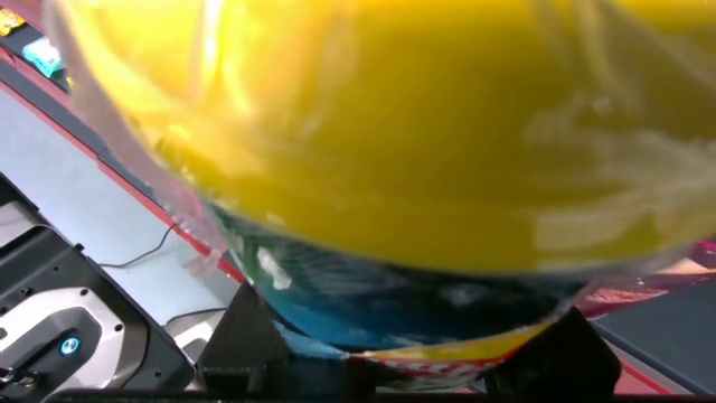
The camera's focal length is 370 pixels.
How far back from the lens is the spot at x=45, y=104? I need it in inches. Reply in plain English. Relative to the camera, the spot at x=45, y=104 sits at a depth of 53.7 inches.
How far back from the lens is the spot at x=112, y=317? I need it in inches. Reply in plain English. Relative to the camera, the spot at x=112, y=317 sits at a depth of 15.1 inches.
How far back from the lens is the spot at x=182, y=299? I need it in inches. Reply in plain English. Relative to the camera, the spot at x=182, y=299 sits at a depth of 45.1 inches.
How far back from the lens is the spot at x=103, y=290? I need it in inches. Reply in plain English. Relative to the camera, the spot at x=103, y=290 sits at a depth of 15.9 inches.
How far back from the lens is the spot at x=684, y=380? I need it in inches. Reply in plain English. Relative to the camera, the spot at x=684, y=380 sits at a depth of 8.3 inches.
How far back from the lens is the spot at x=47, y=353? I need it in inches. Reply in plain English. Relative to the camera, the spot at x=47, y=353 sits at a depth of 14.3 inches.
